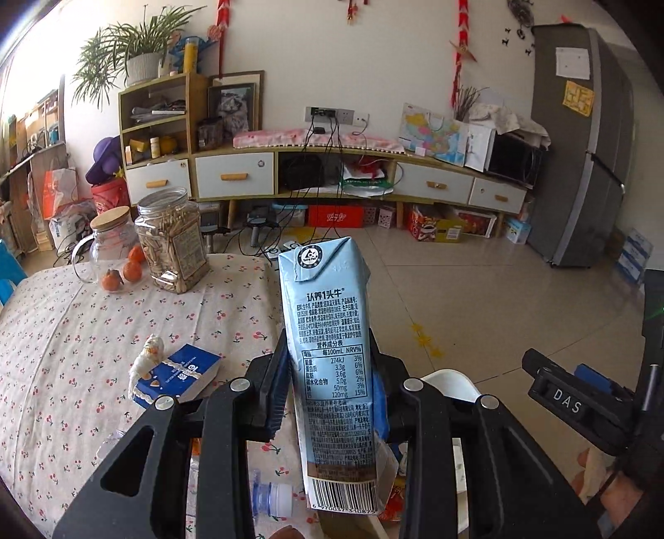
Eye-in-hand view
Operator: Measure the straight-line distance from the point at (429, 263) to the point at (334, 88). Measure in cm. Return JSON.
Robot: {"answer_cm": 101.4}
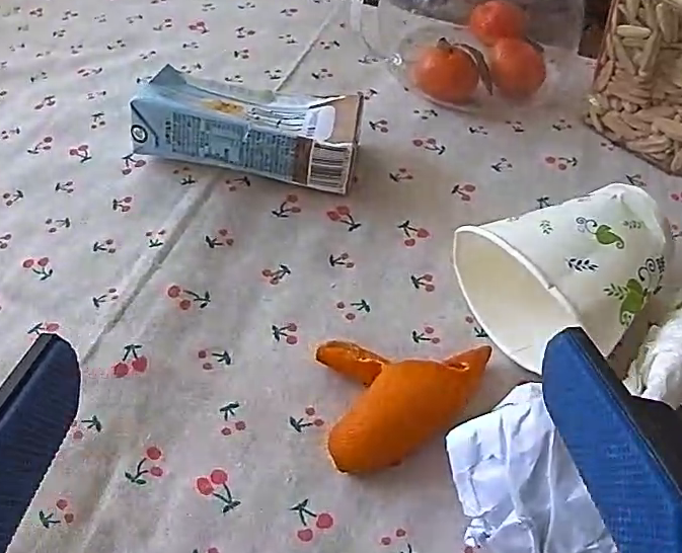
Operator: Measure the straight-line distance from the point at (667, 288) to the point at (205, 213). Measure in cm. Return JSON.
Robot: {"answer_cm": 23.7}
